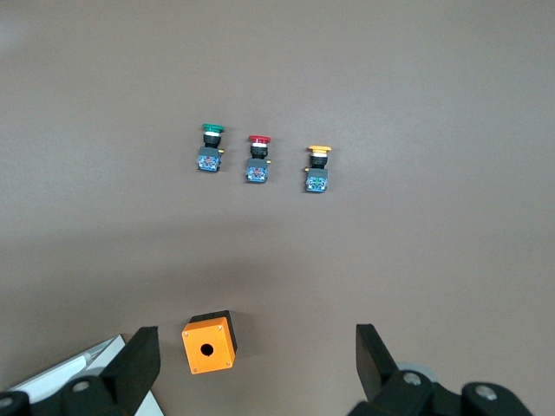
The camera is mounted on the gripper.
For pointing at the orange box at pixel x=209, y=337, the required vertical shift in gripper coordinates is down.
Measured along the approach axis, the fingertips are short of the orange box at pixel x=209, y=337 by 37.9 centimetres.
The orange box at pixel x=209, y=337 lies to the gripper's left.
